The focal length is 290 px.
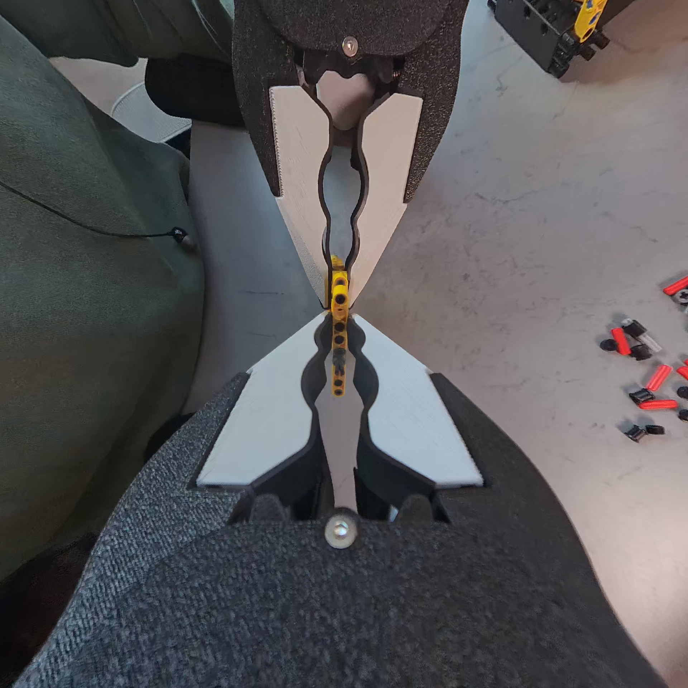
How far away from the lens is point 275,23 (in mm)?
106

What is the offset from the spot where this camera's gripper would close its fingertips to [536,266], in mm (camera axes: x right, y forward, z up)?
(126, 36, 36)

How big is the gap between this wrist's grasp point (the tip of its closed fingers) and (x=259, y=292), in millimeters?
134

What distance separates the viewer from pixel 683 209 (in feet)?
0.54

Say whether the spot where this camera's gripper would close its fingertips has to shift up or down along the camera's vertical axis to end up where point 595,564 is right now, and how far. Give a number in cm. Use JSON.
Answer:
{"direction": "down", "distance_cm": 14.9}

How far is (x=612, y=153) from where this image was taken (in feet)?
0.58

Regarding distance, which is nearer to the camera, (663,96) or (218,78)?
(663,96)

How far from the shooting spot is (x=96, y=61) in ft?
1.42

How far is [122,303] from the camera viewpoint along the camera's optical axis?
212 millimetres

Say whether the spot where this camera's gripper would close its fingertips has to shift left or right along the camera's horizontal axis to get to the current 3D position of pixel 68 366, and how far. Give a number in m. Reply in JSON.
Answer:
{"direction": "left", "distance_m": 0.178}

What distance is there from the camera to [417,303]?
0.699 feet

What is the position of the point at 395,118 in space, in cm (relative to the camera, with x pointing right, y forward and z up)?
(2.2, 12.5, 9.8)

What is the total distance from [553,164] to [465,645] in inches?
9.66

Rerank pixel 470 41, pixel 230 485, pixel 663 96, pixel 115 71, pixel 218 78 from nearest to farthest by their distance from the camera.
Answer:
pixel 230 485
pixel 663 96
pixel 470 41
pixel 218 78
pixel 115 71

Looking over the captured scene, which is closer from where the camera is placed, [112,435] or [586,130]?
[586,130]

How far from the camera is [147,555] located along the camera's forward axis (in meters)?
0.05

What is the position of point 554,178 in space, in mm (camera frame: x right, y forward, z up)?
(136, 186, 107)

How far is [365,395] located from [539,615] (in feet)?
0.24

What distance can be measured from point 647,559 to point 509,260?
0.20 meters

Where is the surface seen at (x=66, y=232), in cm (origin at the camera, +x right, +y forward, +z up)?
(-18.3, 19.0, 7.4)

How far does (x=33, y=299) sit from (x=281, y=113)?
0.593ft

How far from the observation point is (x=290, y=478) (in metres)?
0.07

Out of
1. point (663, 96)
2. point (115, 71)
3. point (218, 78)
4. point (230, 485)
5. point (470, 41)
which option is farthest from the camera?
point (115, 71)

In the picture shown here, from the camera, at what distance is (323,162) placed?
13.3 cm

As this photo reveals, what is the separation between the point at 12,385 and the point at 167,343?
0.297 ft

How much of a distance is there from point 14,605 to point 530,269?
2601 millimetres

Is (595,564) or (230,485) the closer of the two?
(230,485)
